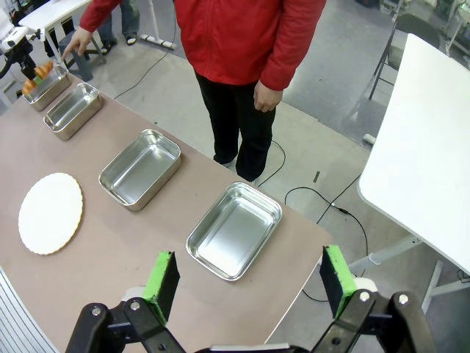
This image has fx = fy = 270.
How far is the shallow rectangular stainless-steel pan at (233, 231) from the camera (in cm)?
55.5
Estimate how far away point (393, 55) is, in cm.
167.4
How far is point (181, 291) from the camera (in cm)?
49.5
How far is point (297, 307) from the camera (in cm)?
127.8
